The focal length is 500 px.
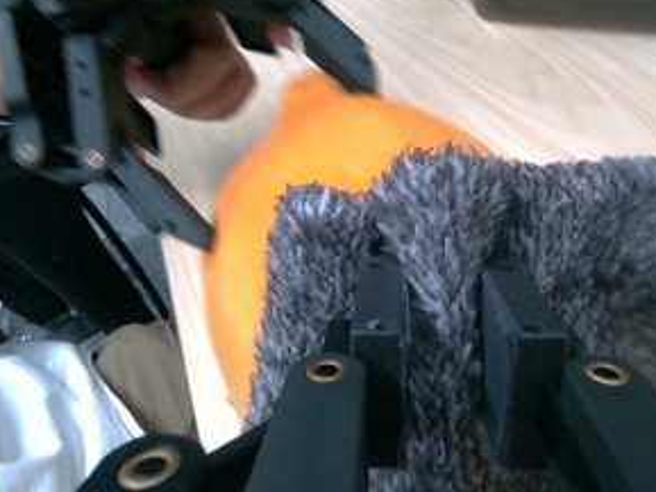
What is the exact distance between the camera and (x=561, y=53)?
285 millimetres

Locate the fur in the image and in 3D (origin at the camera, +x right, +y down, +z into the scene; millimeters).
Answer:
(589, 232), at (49, -3, 88)

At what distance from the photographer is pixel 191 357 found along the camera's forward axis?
0.26 meters

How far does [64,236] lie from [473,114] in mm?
381

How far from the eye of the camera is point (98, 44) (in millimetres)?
181

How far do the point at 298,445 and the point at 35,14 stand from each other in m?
0.19

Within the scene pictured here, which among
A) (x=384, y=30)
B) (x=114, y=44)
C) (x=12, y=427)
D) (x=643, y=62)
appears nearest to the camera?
(x=114, y=44)

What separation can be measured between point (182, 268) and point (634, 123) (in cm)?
26.0

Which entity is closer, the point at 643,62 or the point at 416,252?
the point at 416,252

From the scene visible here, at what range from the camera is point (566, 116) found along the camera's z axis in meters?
0.25

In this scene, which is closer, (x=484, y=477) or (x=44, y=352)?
(x=484, y=477)

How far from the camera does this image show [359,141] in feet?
0.44

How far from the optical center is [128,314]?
560 millimetres

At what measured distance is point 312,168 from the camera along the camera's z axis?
0.442 ft

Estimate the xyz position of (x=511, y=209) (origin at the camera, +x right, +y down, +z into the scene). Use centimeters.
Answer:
(3.4, -0.7, 8.9)

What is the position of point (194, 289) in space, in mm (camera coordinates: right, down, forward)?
(-74, 24, 287)

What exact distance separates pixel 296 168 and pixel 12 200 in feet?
1.24

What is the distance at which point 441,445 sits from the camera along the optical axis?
8.2cm

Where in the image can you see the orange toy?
(293, 177)
